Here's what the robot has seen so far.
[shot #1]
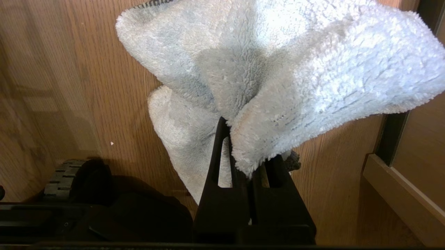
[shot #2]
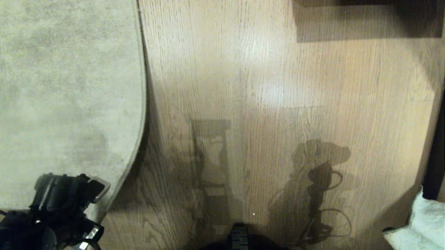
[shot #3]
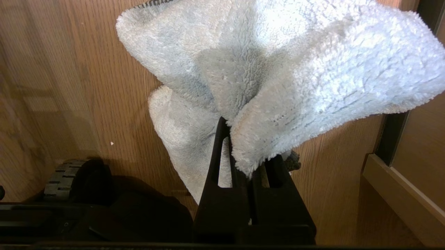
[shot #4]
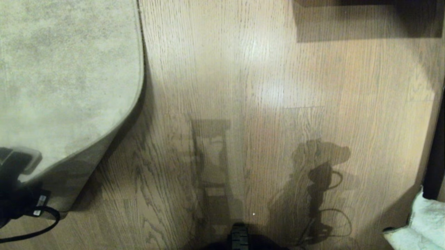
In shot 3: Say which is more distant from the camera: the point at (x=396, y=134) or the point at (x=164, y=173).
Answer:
point at (x=164, y=173)
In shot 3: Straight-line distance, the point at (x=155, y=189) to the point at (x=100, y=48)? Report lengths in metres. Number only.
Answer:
0.331
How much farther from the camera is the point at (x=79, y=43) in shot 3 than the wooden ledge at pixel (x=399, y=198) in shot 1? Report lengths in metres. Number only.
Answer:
0.090
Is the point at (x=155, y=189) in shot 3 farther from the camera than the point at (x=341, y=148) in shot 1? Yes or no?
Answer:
yes
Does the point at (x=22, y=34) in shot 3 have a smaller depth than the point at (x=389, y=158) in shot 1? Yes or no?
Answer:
no
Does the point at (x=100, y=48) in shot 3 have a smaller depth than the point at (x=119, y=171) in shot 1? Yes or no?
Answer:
yes
